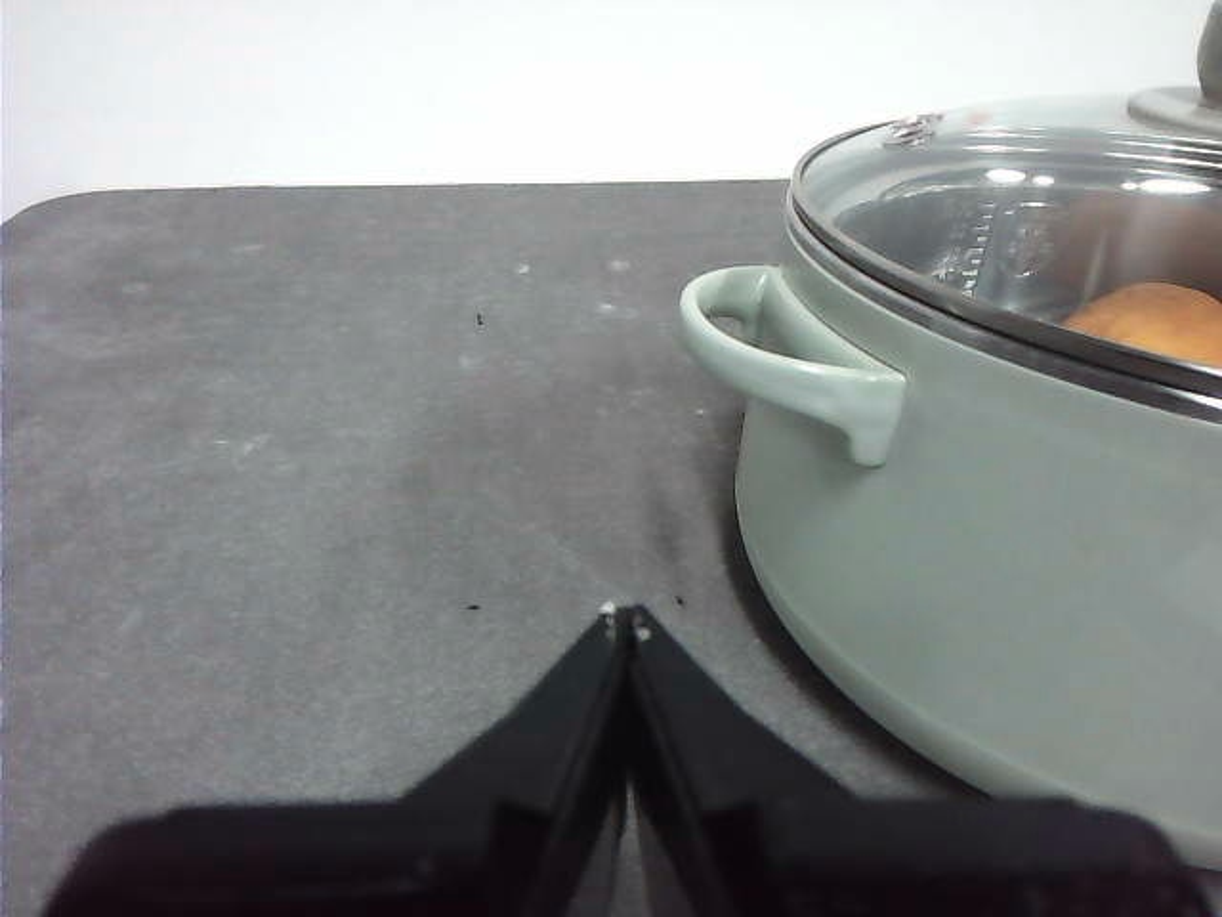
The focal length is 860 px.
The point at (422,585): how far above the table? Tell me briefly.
The point at (422,585) is 0mm above the table.
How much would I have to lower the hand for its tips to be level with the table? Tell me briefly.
The tool tip's height over the table is 112mm.
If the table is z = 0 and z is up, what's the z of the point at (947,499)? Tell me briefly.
The point at (947,499) is 94mm above the table.
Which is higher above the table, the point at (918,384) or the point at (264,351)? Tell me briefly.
The one that's higher is the point at (918,384).
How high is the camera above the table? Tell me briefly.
The camera is 207mm above the table.
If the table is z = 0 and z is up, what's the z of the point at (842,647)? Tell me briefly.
Measured up from the table, the point at (842,647) is at 33mm.
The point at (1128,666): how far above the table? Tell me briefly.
The point at (1128,666) is 76mm above the table.
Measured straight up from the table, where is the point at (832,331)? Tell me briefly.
Relative to the table, the height of the point at (832,331) is 118mm.
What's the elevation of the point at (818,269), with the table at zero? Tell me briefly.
Measured up from the table, the point at (818,269) is at 127mm.
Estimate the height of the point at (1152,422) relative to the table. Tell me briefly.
The point at (1152,422) is 127mm above the table.
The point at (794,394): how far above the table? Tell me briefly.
Measured up from the table, the point at (794,394) is at 112mm.
